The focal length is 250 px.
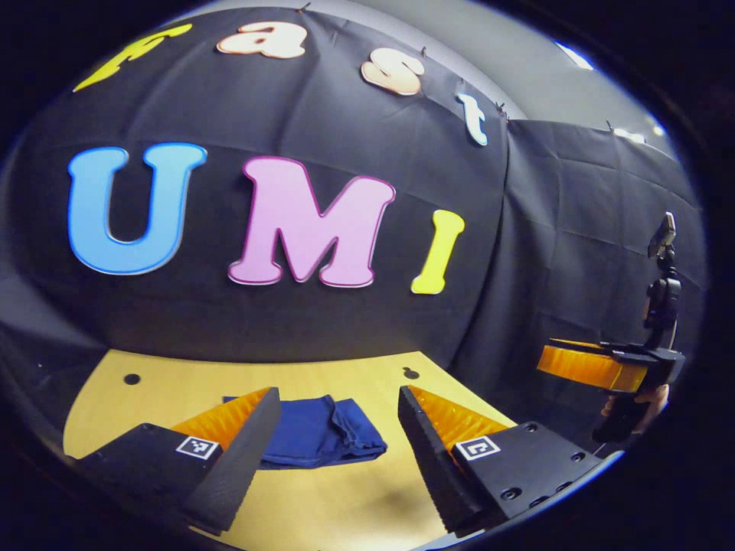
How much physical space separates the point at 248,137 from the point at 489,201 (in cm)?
81.0

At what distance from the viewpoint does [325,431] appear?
426 millimetres

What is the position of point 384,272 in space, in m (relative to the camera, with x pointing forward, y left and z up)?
(0.665, -0.047, 0.008)

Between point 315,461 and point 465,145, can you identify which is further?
point 465,145

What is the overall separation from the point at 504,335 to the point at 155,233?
123.3cm

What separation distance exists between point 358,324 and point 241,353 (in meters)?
0.343

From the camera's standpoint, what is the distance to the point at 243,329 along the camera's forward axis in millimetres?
534

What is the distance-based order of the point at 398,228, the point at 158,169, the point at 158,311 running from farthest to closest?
the point at 398,228
the point at 158,311
the point at 158,169

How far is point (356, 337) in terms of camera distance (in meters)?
0.710

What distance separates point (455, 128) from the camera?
2.037 ft

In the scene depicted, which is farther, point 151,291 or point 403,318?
point 403,318

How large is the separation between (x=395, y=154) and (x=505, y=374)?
106.3 centimetres

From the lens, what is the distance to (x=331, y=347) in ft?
2.235

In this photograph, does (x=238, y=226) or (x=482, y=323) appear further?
(x=482, y=323)

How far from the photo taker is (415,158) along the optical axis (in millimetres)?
585

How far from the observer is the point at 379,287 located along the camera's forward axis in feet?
2.206

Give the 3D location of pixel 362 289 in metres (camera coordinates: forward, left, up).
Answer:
(0.648, 0.013, -0.043)

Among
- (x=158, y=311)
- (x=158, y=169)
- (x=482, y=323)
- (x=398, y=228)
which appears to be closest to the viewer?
(x=158, y=169)

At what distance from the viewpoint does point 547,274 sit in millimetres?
833

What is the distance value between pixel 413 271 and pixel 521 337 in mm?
643

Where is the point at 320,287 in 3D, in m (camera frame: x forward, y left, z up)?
(0.587, 0.114, -0.033)

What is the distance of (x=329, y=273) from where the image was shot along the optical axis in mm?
581

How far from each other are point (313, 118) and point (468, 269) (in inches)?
28.99
